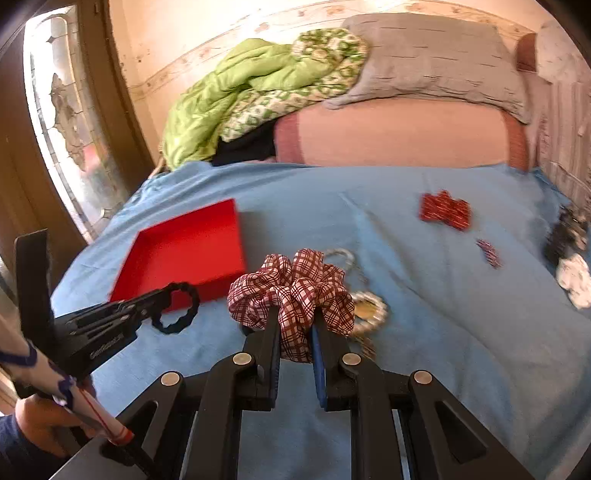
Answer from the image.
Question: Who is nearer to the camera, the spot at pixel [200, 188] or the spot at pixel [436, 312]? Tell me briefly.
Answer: It's the spot at pixel [436, 312].

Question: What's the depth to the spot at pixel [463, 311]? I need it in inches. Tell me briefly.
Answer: I'd say 7.9 inches.

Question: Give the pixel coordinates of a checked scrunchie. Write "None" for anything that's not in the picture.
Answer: [293, 287]

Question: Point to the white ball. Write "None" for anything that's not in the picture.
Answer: None

